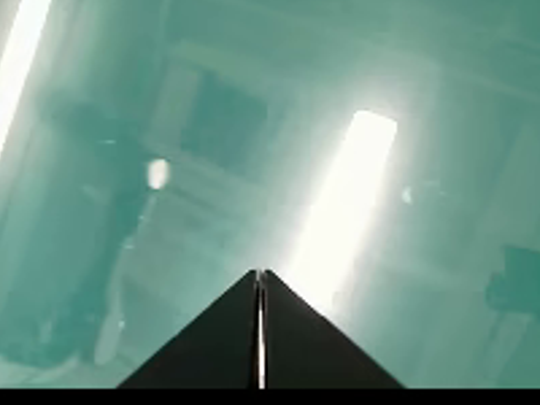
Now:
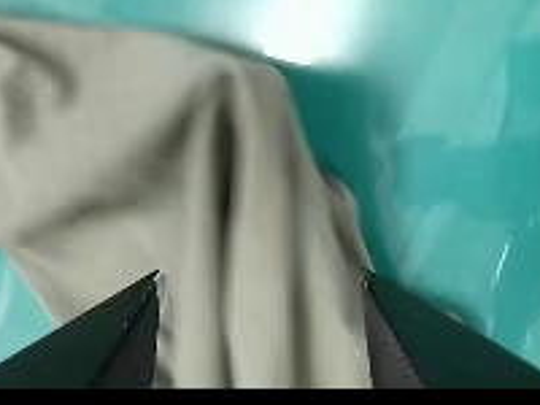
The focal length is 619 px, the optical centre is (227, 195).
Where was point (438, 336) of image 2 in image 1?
on the gripper
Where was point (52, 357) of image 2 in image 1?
on the gripper
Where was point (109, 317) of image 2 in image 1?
on the gripper
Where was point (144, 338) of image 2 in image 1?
on the gripper
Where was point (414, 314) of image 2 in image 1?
on the gripper
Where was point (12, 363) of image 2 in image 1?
on the gripper
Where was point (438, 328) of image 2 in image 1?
on the gripper
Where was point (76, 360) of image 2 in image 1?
on the gripper
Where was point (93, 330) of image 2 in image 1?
on the gripper
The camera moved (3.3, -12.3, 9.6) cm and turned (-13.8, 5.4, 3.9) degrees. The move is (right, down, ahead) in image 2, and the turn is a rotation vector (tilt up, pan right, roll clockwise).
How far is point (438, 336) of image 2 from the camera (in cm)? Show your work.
Match in image 1: it moves with the camera, so can't triangulate
Estimated depth ≈ 12.3 cm
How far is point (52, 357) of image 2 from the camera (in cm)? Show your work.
Match in image 1: it moves with the camera, so can't triangulate
Estimated depth ≈ 11.4 cm
